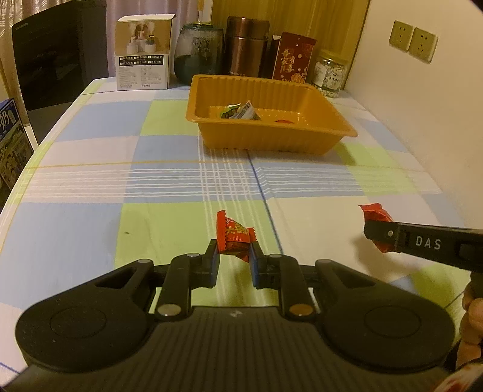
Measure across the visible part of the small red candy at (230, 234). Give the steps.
Actual span: about 2.8 cm
Opposite edges: (216, 230), (254, 241)
Span in pixels = sqrt((254 - 216)^2 + (241 - 230)^2) = 40 px
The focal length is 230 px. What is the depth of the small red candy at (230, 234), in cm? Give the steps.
Depth = focal length * actual span / span in pixels = 230 * 2.8 / 40 = 16.1 cm
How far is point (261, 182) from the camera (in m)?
0.311
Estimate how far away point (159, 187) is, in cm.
27.8
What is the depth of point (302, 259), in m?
0.233
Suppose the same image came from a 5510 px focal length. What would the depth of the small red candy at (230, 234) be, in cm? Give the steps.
Depth = focal length * actual span / span in pixels = 5510 * 2.8 / 40 = 385.7 cm
